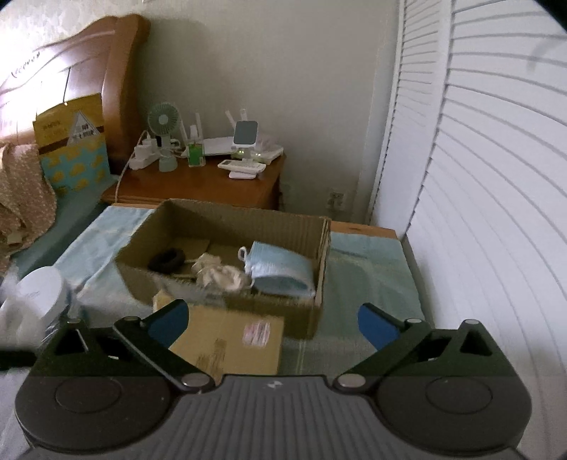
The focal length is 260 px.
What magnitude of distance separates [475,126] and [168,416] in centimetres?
34.8

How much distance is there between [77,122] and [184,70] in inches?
16.18

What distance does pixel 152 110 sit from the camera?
2.119 feet

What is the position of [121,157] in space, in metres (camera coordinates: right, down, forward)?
(-0.527, -0.291, 0.760)

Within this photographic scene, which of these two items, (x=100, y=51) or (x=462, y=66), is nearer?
(x=462, y=66)

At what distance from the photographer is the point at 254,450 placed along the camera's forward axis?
0.113 ft

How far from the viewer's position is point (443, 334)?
7.5 centimetres

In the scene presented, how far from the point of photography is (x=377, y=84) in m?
0.676

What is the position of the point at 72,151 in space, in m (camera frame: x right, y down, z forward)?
(-0.637, -0.286, 0.610)

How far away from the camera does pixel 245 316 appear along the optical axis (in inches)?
8.46

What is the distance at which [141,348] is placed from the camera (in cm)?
6.6

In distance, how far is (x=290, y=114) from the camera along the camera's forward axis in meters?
0.810

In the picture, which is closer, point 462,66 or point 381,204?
point 462,66

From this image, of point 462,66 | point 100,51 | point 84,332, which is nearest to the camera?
point 84,332

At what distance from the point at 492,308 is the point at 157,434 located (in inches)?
10.25

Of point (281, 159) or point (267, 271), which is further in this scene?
point (281, 159)

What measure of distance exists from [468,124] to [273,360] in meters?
0.331

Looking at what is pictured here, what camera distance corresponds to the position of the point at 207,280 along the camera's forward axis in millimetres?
278

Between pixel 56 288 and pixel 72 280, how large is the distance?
0.122 meters

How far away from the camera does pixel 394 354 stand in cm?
6.4

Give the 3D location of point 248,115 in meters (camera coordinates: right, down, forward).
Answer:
(-0.090, -0.437, 0.832)

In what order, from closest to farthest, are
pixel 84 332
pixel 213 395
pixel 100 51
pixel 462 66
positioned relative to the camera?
pixel 213 395
pixel 84 332
pixel 462 66
pixel 100 51

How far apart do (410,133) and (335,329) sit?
504 millimetres
